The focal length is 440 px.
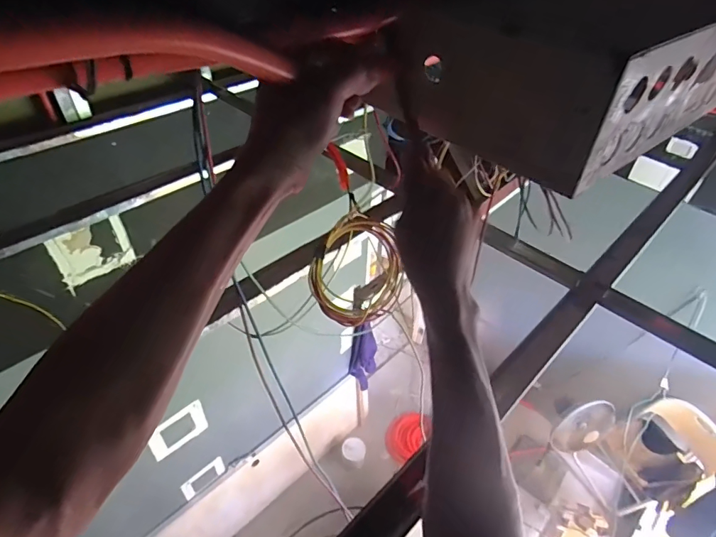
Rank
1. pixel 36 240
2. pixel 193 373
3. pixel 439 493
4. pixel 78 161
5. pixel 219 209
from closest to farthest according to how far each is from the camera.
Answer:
pixel 219 209, pixel 439 493, pixel 36 240, pixel 78 161, pixel 193 373

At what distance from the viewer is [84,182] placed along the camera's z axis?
125.2cm

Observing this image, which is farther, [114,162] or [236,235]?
[114,162]

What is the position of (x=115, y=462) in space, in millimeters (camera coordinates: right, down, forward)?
(-145, 117, 261)

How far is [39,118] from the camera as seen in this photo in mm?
1147

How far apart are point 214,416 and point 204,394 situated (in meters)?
0.236

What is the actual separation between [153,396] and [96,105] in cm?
121.4

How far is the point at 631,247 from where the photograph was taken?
870mm

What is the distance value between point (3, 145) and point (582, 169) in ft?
4.297

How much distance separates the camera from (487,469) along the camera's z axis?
1.141ft

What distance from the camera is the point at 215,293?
30.4 centimetres

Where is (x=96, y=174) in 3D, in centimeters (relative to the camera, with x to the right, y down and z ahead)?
(-75.7, -27.3, 126.3)

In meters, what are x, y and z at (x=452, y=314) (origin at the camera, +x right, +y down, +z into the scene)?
(0.079, 0.038, 0.362)

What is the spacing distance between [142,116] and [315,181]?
64.6cm

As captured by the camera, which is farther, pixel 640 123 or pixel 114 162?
pixel 114 162

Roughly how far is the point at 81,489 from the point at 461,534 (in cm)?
27.6

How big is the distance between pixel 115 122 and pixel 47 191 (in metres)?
0.264

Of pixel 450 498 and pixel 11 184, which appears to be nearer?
pixel 450 498

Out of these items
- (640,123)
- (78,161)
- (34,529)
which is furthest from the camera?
(78,161)

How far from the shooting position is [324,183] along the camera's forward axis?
67.51 inches

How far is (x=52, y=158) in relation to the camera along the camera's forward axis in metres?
1.159

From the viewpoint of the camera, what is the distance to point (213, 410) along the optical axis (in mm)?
2386

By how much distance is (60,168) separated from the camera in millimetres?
1188
